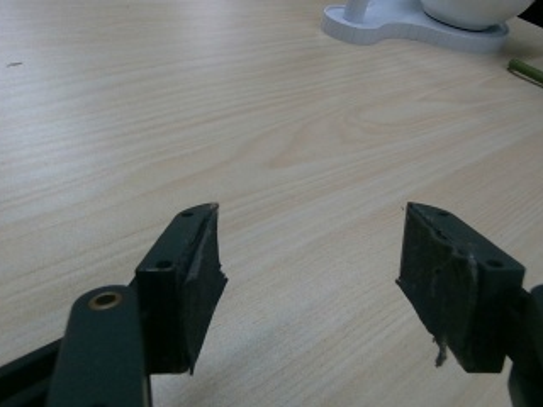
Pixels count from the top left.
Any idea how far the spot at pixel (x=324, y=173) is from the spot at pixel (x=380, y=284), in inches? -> 2.8 inches
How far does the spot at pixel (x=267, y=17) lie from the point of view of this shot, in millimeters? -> 356 millimeters
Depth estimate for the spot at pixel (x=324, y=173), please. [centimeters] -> 20.6 centimeters
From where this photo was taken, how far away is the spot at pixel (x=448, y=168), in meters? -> 0.229 meters
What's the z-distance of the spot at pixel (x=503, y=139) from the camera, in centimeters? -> 26.5 centimeters
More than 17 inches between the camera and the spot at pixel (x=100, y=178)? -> No
